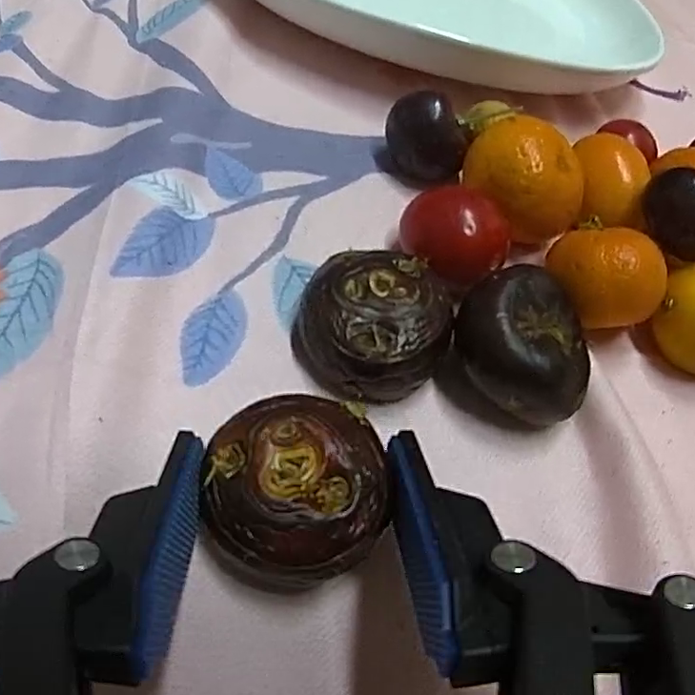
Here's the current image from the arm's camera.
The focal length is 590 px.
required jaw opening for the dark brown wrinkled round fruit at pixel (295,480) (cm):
3
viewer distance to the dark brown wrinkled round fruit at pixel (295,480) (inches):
4
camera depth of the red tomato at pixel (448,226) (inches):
6
